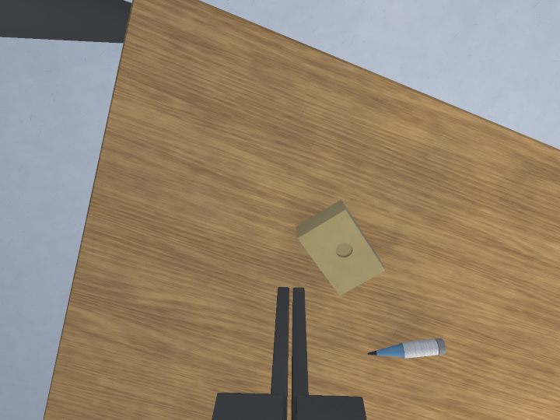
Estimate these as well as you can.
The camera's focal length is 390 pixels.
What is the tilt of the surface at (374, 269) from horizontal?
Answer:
~0°
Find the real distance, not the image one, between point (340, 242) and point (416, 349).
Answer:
~174 millimetres
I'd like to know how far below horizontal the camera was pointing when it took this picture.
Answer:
~68°
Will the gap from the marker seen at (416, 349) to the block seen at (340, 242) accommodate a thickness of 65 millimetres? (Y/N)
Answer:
Y
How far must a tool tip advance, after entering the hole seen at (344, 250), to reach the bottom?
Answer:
~4 millimetres
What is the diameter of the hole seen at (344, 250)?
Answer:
~17 millimetres
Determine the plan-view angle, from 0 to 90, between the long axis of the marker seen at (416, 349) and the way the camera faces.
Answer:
~85°
